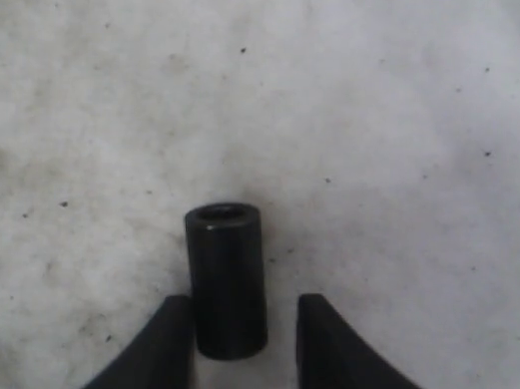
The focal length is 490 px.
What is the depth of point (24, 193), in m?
0.12
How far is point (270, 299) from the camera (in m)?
0.13
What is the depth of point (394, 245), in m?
0.13
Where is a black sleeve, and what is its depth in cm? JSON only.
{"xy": [225, 279], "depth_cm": 11.0}
